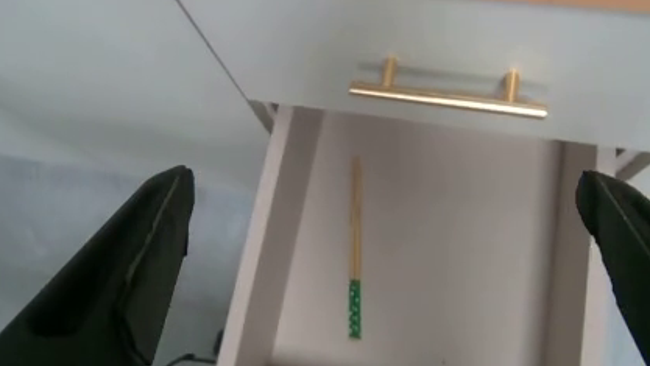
<question>is the surface at [248, 77] nearer to camera compared to the green-tipped chopstick at [354, 248]
A. No
B. Yes</question>
<answer>B.</answer>
<question>In three-dimensional space, how far apart are the surface at [248, 77] and the green-tipped chopstick at [354, 248]?
A. 8.0 in
B. 5.4 in
C. 11.9 in</question>
<answer>C.</answer>
<question>Give me the depth of the surface at [388, 293].
A. 24.9 in
B. 48.9 in</question>
<answer>A.</answer>
<question>how much further is the surface at [459, 173] than the surface at [259, 58] from the cam
A. 3.3 in
B. 9.8 in
C. 5.7 in</question>
<answer>B.</answer>
<question>Depth check: which is nearer the camera, the surface at [14, 218] or the surface at [448, 324]?
A. the surface at [448, 324]
B. the surface at [14, 218]</question>
<answer>A.</answer>
<question>What's the distance from my viewpoint to the surface at [303, 201]?
A. 25.8 in
B. 42.7 in
C. 15.5 in
D. 70.8 in</question>
<answer>A.</answer>
<question>Say how far the surface at [388, 293] is from the surface at [303, 201].
A. 12.3 in
B. 6.3 in</question>
<answer>B.</answer>
